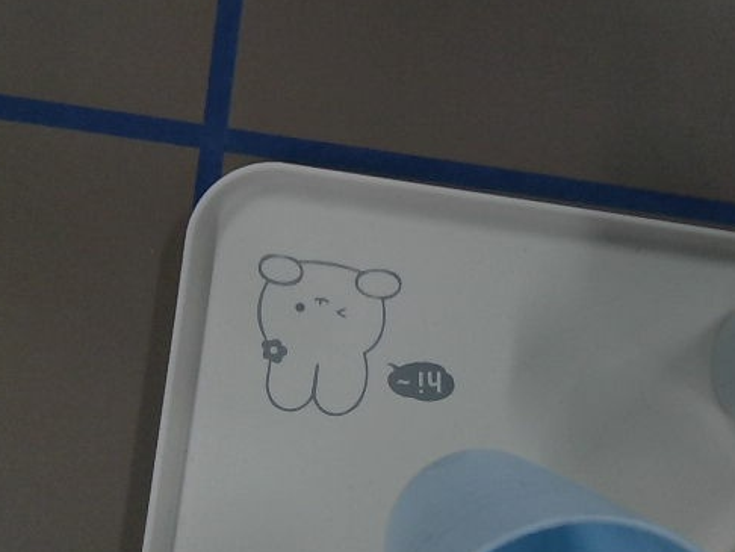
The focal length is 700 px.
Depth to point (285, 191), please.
Around 0.291m.

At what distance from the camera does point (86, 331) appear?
Around 0.285m.

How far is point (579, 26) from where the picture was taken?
Around 0.310m.

